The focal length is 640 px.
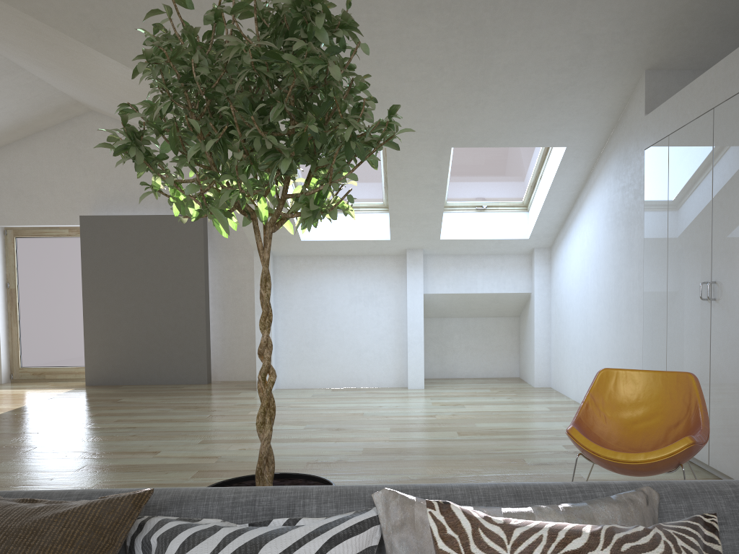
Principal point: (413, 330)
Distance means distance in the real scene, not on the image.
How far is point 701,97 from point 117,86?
496 cm

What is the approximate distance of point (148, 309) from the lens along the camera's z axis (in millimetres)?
8461

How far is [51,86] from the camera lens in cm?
764

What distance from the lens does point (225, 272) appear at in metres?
8.77

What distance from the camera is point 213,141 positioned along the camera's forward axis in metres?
1.57

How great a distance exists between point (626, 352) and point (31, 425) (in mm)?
5323

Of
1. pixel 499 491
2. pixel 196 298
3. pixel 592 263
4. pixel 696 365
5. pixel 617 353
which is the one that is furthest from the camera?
pixel 196 298

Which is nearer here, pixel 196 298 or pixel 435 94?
pixel 435 94

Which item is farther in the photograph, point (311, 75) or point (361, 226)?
point (361, 226)

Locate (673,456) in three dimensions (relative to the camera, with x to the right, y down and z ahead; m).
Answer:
(1.18, 0.58, 2.91)

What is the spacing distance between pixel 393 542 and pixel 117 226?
8240 millimetres

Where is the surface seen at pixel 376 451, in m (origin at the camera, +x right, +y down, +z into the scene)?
(-0.27, 0.89, 4.69)

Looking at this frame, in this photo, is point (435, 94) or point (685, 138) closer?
point (685, 138)

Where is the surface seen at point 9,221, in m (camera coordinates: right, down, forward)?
(-5.48, -1.48, 8.67)

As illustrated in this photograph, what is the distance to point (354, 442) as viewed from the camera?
5.00m

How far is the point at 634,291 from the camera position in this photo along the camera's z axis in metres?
5.17

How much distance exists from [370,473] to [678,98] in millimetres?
3241

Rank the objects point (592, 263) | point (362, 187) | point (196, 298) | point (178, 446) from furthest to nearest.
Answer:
1. point (196, 298)
2. point (362, 187)
3. point (592, 263)
4. point (178, 446)

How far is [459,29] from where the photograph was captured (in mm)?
4490

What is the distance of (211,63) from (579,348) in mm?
5504

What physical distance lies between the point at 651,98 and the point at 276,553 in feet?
15.6

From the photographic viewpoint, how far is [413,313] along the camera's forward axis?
7.84m

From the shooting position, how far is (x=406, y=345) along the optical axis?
26.3 feet
